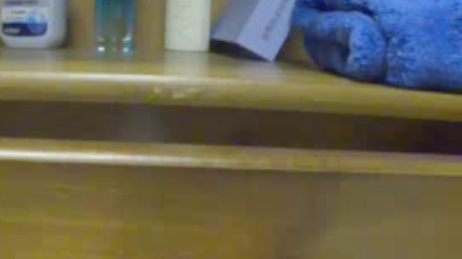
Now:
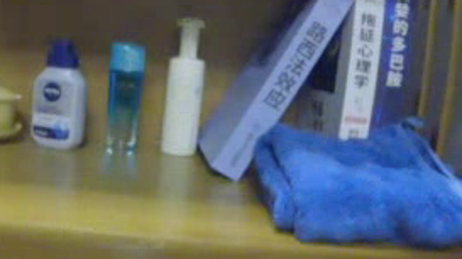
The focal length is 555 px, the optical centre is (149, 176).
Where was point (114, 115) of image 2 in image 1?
[103, 5]
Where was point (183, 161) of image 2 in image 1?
[195, 56]
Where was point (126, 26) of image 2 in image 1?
out of view
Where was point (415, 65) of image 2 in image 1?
out of view
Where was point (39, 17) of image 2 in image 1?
out of view
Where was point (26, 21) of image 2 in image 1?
out of view
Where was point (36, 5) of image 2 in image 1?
out of view
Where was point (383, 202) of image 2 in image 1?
out of view
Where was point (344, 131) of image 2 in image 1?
out of view
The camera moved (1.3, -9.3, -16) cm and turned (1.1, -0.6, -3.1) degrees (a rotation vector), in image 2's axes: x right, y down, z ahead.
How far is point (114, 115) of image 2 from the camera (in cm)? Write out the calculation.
Same point in image 1: (103, 5)
Lens distortion: too large to triangulate
Depth by eye ≈ 67.2 cm
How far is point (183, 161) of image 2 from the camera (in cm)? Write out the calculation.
Same point in image 1: (195, 56)
Lens distortion: too large to triangulate
Depth by eye ≈ 66.0 cm
